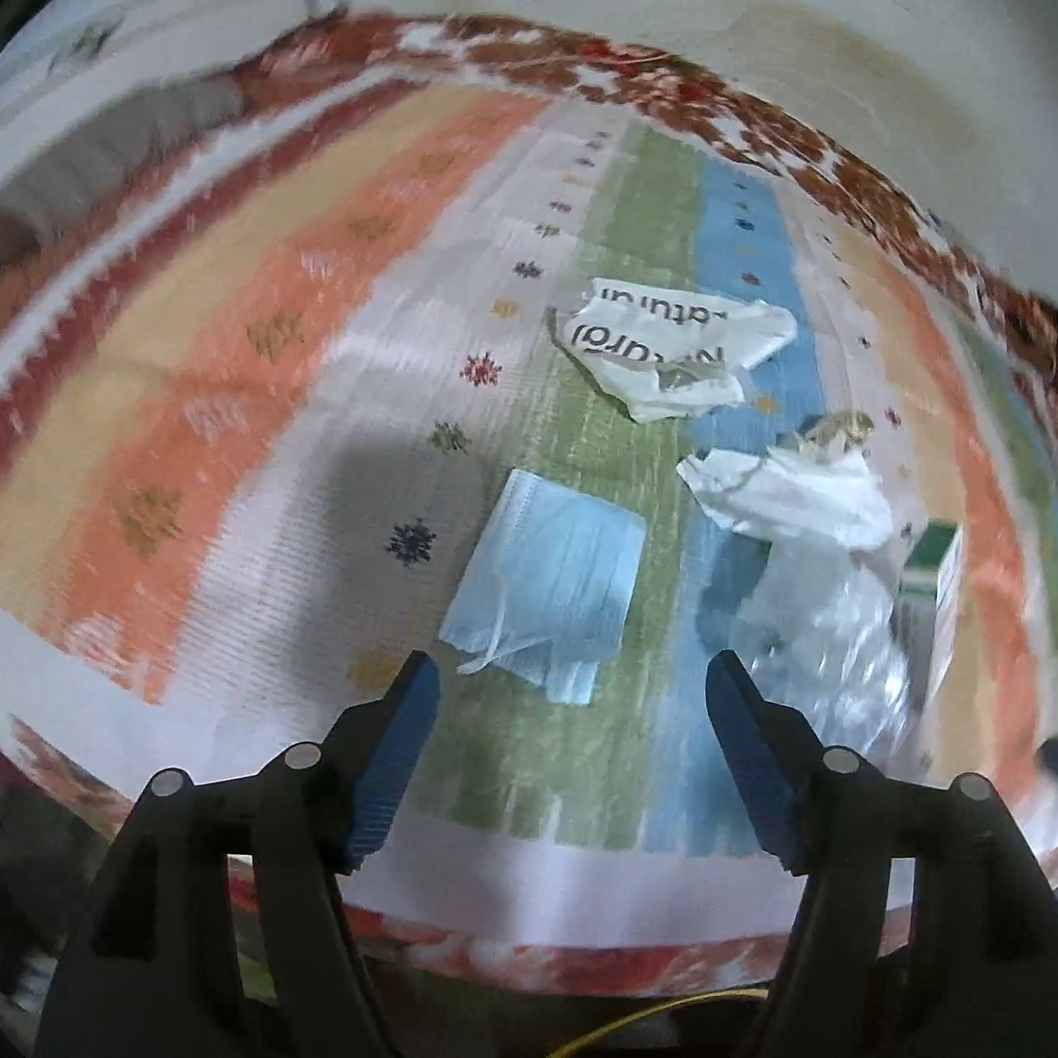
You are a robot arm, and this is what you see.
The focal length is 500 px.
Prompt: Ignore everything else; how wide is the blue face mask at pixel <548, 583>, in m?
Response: Roughly 0.072 meters.

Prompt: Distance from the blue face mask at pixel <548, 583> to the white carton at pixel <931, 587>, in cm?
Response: Roughly 19.5 centimeters in a straight line.

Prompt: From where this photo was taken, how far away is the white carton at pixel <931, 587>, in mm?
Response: I'd say 209 millimeters.

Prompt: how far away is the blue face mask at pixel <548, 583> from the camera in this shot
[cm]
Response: The camera is 21.0 centimeters from the blue face mask at pixel <548, 583>.

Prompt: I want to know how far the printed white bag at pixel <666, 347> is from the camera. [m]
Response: Maybe 0.253 meters.

